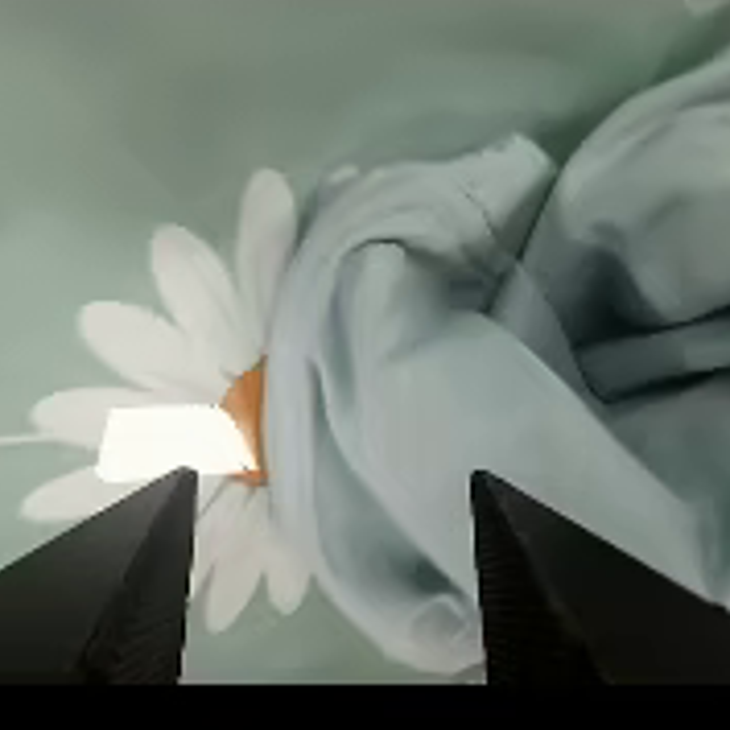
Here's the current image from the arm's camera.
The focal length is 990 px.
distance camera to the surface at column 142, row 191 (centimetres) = 18.8
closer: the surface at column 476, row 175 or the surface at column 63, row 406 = surface at column 63, row 406
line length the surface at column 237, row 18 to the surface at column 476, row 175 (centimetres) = 7.0
